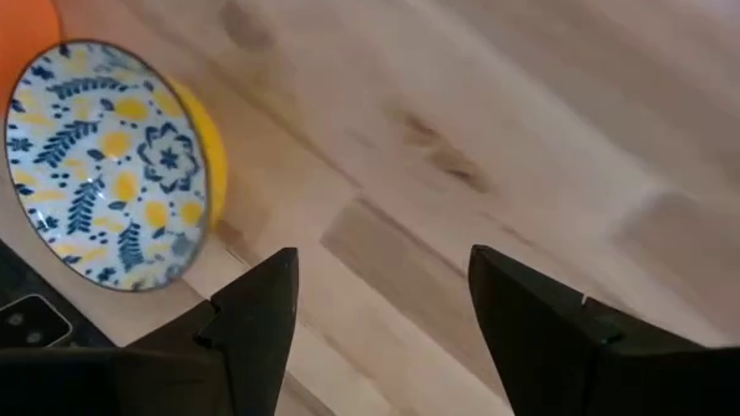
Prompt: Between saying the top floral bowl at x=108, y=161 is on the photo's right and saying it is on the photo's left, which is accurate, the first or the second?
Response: the second

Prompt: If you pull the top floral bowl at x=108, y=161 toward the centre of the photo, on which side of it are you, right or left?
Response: right

